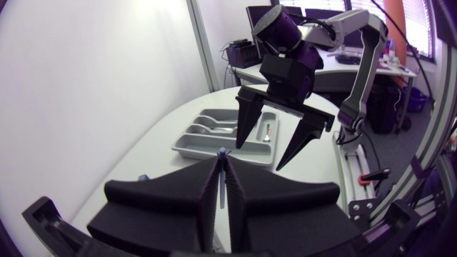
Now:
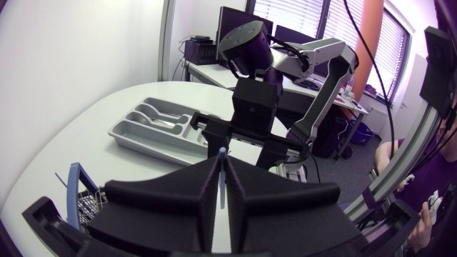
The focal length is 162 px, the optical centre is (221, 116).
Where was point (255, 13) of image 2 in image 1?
[281, 2]
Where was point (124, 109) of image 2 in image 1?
[183, 124]
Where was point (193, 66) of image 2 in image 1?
[241, 70]
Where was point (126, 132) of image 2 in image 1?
[188, 144]
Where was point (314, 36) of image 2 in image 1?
[343, 11]
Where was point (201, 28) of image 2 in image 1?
[236, 33]
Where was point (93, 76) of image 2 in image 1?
[147, 101]
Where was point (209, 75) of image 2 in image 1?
[258, 75]
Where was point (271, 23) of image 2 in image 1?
[299, 8]
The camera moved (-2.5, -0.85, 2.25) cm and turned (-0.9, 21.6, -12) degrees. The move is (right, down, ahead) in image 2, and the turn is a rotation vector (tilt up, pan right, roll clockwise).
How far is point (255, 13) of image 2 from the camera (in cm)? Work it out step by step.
Same point in image 1: (281, 2)
Lens distortion: too large to triangulate
Depth by eye ~ 196.9 cm
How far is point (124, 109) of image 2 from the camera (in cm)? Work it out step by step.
Same point in image 1: (183, 124)
Lens distortion: too large to triangulate
Depth by eye ~ 65.4 cm
